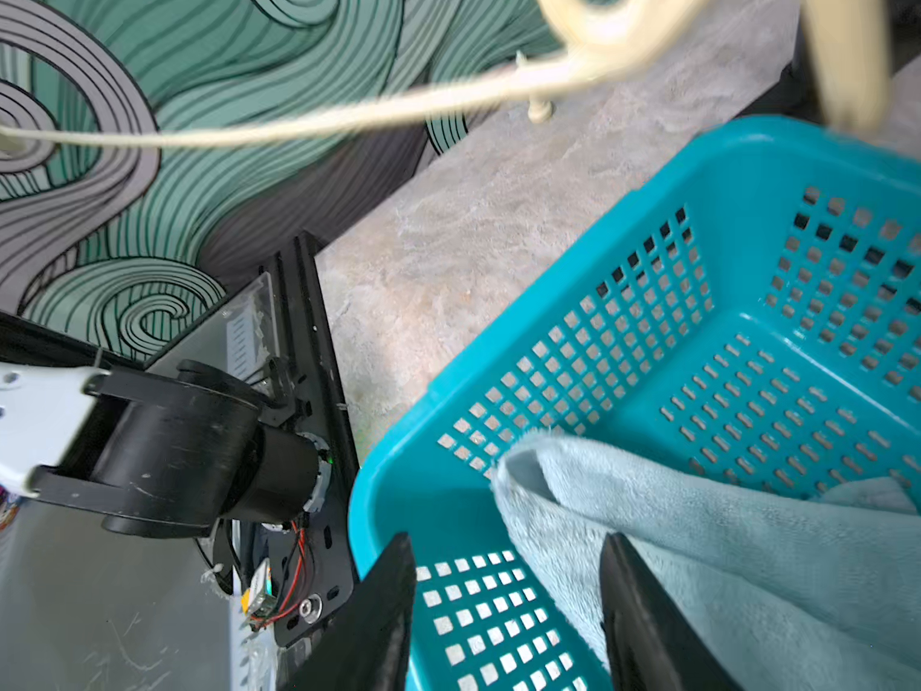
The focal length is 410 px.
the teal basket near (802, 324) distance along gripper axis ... 14 cm.
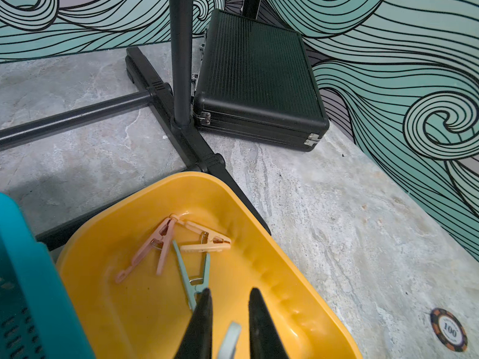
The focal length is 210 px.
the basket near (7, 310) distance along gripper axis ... 5 cm.
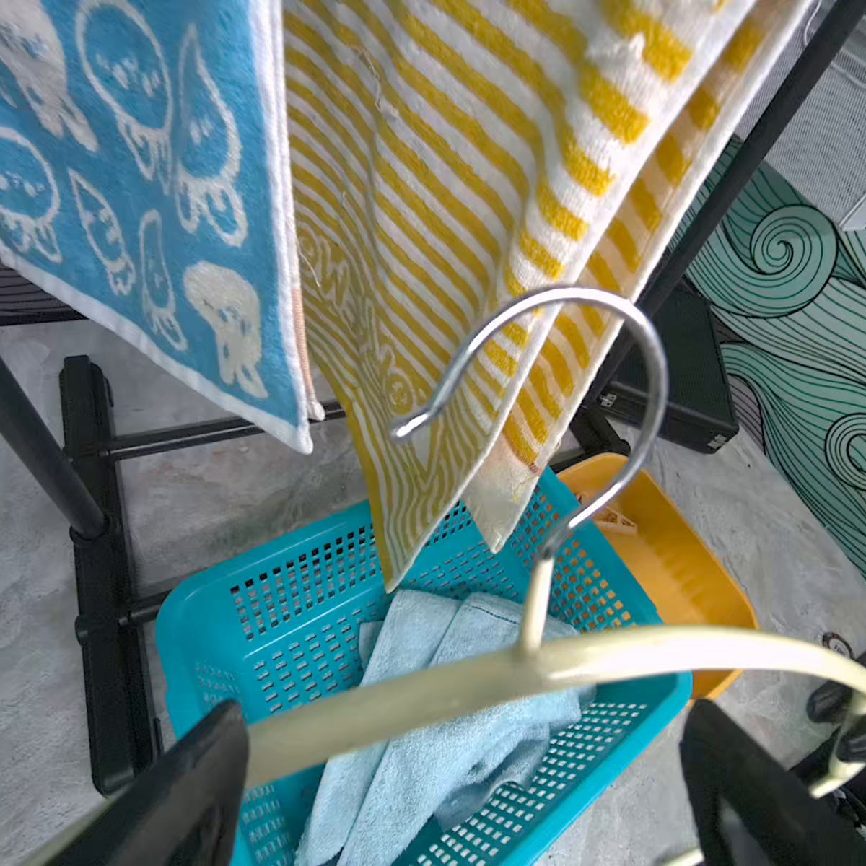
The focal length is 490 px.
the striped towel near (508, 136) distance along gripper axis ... 14 cm.
